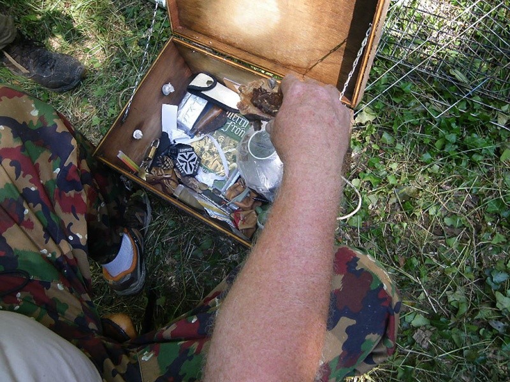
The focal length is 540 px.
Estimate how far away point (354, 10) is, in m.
0.899
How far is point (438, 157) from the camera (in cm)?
116.4
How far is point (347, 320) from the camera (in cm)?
81.9
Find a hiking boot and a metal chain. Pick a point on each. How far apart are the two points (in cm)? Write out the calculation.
Hiking boot: pixel (137, 237), depth ≈ 111.1 cm
Metal chain: pixel (356, 61), depth ≈ 90.9 cm
Gap in the image plane ≈ 51.6 cm
Depth gap = 111.1 - 90.9 = 20.2 cm
Total distance = sqrt(gap in the image plane^2 + depth gap^2) = sqrt(51.6^2 + 20.2^2) = 55.4 cm
